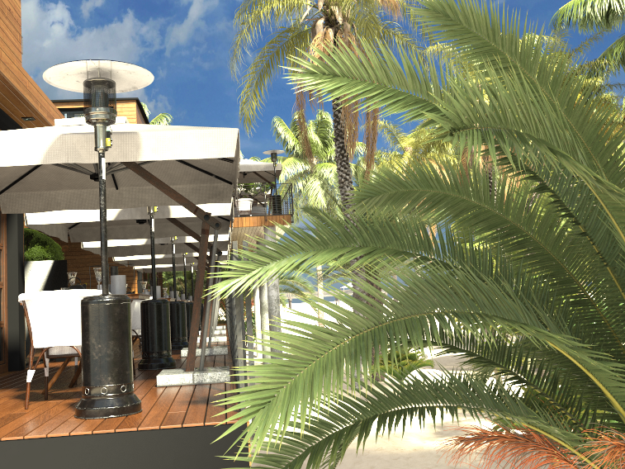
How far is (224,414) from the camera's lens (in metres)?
4.19

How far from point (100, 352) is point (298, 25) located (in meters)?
19.4

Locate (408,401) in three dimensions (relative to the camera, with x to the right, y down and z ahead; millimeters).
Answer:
(457, 799, 3547)

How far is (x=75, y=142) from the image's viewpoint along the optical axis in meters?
5.07

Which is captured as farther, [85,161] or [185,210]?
[185,210]

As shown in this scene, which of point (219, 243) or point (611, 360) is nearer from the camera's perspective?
point (611, 360)

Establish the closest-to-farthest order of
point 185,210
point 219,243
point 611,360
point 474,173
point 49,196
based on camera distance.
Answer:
point 611,360 < point 474,173 < point 49,196 < point 185,210 < point 219,243

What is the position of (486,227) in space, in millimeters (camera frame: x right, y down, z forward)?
(1110, -46, 4711)

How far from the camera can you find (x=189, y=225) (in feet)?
35.6

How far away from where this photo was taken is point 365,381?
8.51ft

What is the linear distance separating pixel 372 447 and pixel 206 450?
8.42 m

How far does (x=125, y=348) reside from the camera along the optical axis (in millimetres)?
4456

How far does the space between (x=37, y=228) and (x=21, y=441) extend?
18.0 ft

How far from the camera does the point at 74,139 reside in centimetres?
507

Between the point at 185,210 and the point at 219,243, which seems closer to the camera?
the point at 185,210

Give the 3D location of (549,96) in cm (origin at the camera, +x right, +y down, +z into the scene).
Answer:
(141, -83, 439)

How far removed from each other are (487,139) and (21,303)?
4.35m

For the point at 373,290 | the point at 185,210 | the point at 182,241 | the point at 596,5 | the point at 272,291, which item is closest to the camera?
the point at 373,290

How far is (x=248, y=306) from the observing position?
4283 millimetres

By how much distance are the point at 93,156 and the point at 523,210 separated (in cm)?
292

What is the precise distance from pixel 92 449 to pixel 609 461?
2.59 metres

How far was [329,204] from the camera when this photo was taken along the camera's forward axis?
176 feet

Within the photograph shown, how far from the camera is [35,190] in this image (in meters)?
7.29
